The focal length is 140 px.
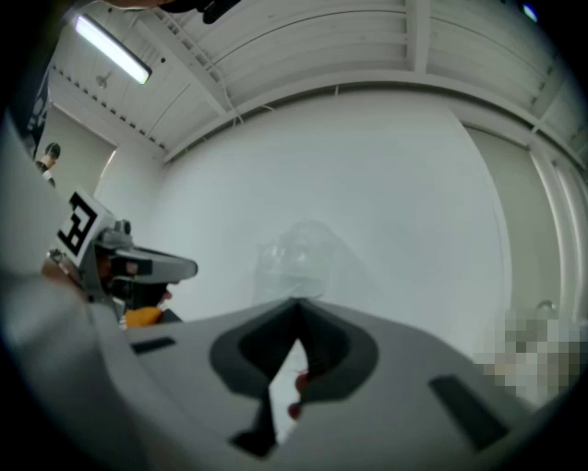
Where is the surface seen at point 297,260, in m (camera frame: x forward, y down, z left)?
(0.397, 0.074, -0.011)

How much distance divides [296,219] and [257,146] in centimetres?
75.9

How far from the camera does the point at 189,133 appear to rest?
1487 millimetres

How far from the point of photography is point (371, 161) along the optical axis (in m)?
0.608

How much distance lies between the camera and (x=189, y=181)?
4.245 feet

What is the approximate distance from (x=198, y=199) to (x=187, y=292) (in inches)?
31.18

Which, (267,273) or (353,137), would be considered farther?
(353,137)

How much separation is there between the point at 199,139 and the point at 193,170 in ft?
2.157

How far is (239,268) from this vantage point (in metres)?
0.746

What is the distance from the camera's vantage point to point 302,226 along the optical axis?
17.00 inches

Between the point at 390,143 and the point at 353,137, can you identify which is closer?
the point at 390,143

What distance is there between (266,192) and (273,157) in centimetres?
28.2

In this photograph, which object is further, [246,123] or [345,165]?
[246,123]

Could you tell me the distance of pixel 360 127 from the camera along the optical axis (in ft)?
2.224

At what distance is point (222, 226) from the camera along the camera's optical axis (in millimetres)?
881

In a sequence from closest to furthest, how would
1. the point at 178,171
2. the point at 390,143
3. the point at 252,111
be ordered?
the point at 390,143, the point at 252,111, the point at 178,171

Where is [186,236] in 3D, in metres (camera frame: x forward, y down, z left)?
(1.045, 0.017, 0.946)

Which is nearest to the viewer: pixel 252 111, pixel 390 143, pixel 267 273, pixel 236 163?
pixel 267 273

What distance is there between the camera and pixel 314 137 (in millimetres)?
785

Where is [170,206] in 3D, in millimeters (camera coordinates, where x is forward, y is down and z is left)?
(1368, -347, 1528)

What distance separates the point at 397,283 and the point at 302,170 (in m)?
0.733

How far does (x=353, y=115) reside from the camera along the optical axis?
2.364 feet

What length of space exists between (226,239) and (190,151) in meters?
1.869
